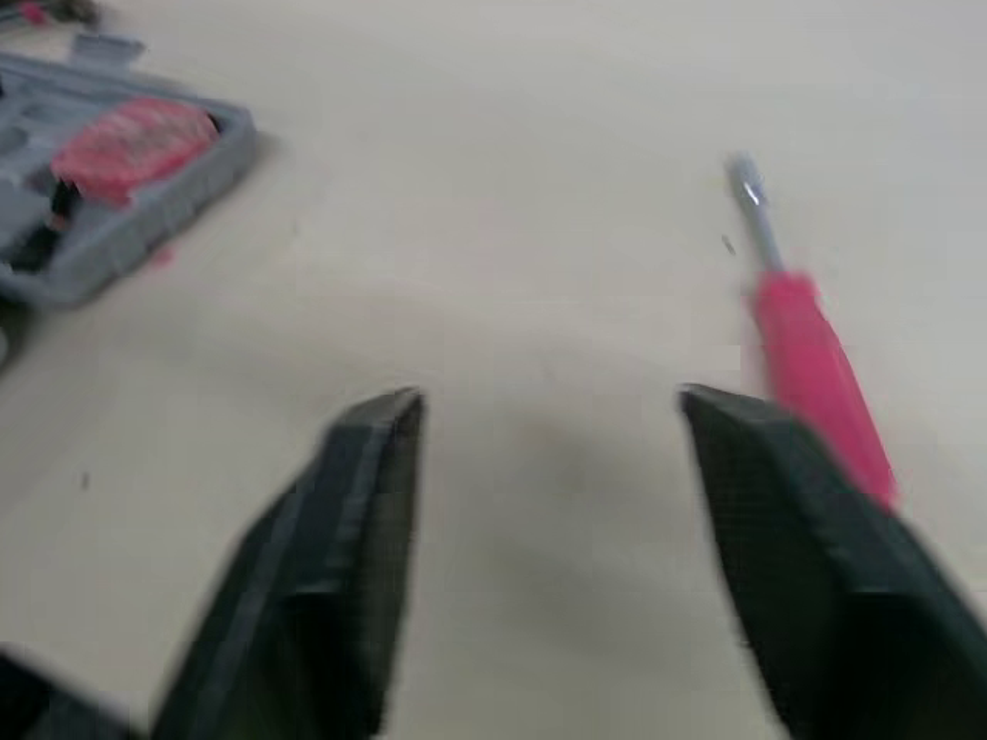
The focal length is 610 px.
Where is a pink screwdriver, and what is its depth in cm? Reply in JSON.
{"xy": [810, 363], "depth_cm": 17.8}
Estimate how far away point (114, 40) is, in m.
0.38
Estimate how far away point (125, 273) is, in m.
0.23
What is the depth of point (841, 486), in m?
0.07
